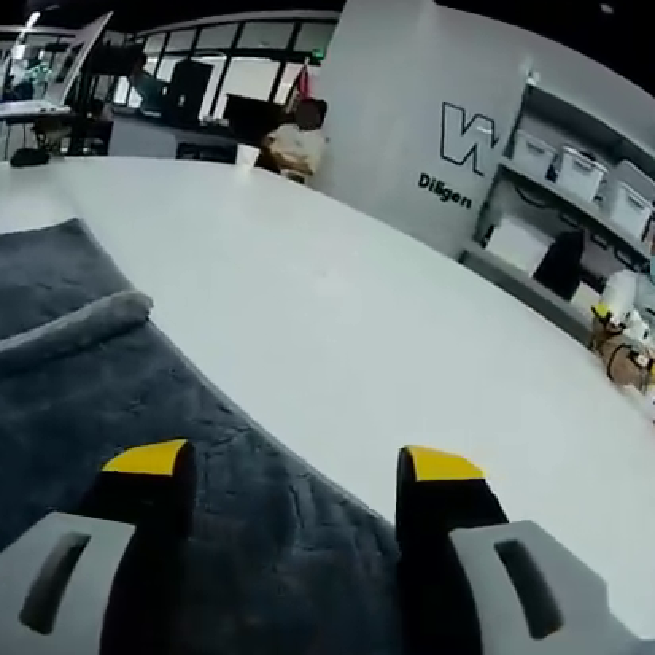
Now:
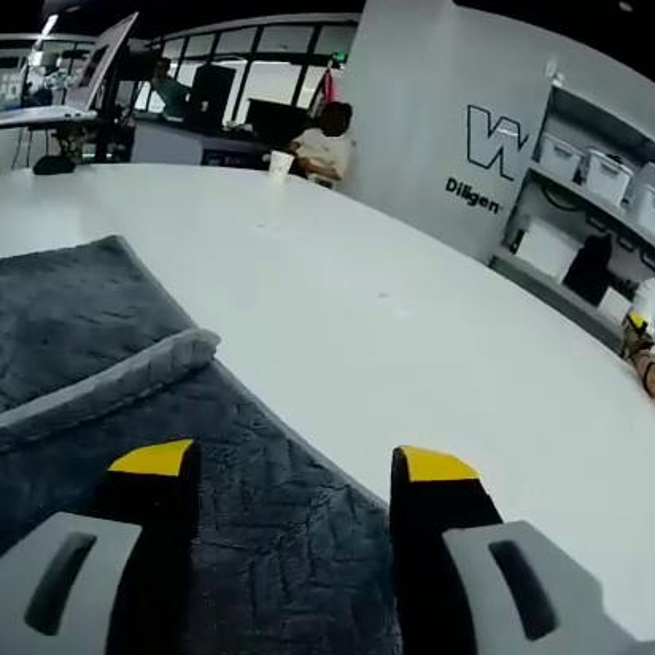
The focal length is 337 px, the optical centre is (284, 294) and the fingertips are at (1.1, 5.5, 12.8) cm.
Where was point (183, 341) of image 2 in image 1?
[119, 300]
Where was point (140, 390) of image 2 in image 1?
[80, 339]
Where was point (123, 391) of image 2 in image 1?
[65, 339]
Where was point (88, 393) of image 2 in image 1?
[37, 338]
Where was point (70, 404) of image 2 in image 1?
[22, 347]
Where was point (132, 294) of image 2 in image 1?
[85, 267]
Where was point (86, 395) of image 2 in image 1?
[35, 340]
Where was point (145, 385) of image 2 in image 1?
[84, 334]
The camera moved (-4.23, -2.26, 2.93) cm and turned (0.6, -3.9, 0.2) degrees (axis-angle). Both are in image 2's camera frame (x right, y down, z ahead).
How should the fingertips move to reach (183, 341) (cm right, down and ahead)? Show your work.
Match in image 1: (119, 300)
Lens distortion: too large to triangulate
Depth ~ 20.2 cm
Right of the camera ~ -6.3 cm
Down from the camera ~ 2.9 cm
Offset = (right, down, depth) - fingertips = (-6.3, 2.9, 20.2) - (1.1, 5.5, 12.8) = (-7.4, -2.6, 7.4) cm
Between the fingers? no
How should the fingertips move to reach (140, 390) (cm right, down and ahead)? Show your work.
Match in image 1: (80, 339)
Lens distortion: large, but it has little effect on this depth
With the camera's turn undone = (80, 339) rotated by (-0.6, 3.9, -0.2) degrees = (110, 341)
Shift in y = 341 - 390 = -49 px
Pixels from centre = 341 - 294 = 47 px
Depth = (focal length * move down - pixels from centre * move ahead) / shift = (337 * (-2.26) - 47 * 2.93) / (-49) = (-761.62 - 137.71) / (-49) = -899.33 / (-49) = 18.4 cm
Right of the camera ~ -8.7 cm
Down from the camera ~ 5.8 cm
Offset = (right, down, depth) - fingertips = (-8.7, 5.8, 18.4) - (1.1, 5.5, 12.8) = (-9.8, 0.3, 5.6) cm
Between the fingers? no
